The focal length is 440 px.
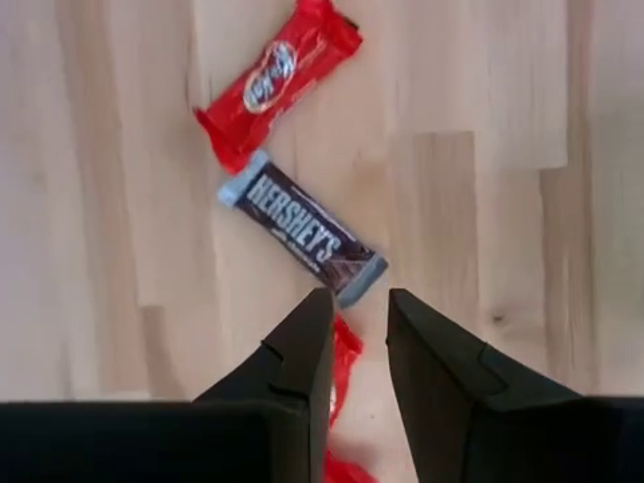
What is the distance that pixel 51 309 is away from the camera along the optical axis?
0.794ft

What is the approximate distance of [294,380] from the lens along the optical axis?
6.4 cm

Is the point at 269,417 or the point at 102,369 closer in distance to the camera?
the point at 269,417

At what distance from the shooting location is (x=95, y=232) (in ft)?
0.77

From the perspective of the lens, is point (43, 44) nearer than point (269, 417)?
No

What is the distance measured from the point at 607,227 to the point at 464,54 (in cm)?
10.8

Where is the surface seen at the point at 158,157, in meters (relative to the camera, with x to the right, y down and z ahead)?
(-0.084, -0.043, 0.226)

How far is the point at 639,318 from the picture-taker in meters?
0.21

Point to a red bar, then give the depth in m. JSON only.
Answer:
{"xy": [346, 356], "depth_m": 0.215}

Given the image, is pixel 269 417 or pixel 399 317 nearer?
pixel 269 417

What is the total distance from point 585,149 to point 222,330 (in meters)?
0.20

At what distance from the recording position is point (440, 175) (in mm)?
213

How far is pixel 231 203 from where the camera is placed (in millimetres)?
219

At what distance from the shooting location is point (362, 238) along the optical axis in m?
0.22

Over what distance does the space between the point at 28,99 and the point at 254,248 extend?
0.465 ft

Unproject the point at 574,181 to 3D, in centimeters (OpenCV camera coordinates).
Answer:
(12.2, -2.9, 20.7)

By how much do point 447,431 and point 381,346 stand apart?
0.523 feet

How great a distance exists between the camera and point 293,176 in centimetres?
22.0
